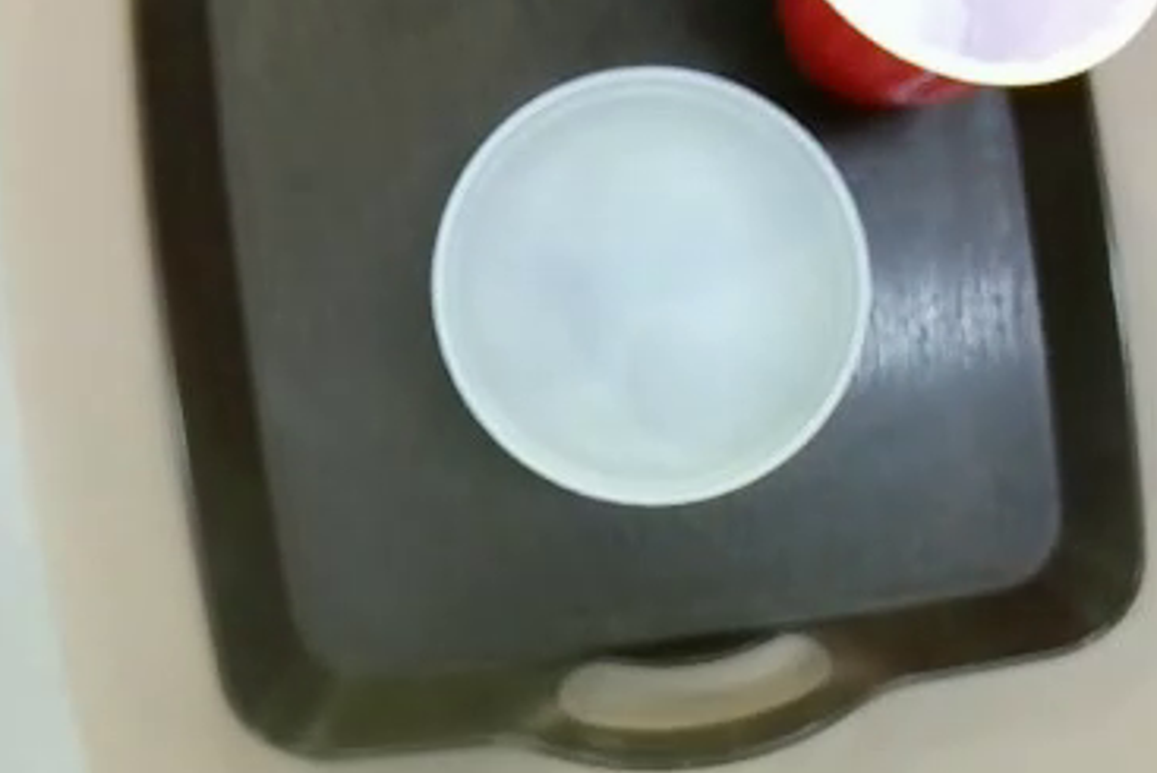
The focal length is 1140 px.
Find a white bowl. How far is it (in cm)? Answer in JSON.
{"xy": [654, 279], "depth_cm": 33.2}
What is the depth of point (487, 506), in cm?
34.3
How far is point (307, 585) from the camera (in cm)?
34.6
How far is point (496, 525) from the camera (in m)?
0.344
